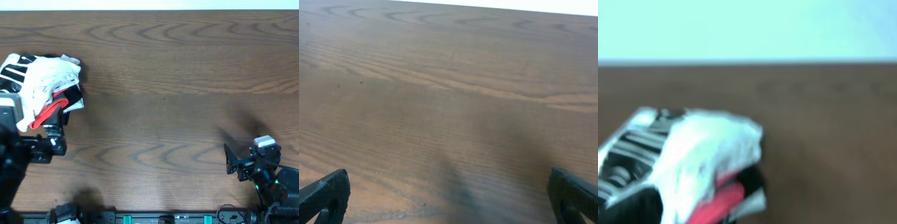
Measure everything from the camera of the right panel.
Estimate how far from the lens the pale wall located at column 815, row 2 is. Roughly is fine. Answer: About 0.62 meters
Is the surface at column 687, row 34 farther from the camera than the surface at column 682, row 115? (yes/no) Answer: Yes
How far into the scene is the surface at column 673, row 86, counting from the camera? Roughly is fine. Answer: About 0.71 meters
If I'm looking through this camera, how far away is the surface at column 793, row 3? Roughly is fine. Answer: About 0.63 meters
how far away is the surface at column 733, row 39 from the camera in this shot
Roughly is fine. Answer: About 0.71 meters
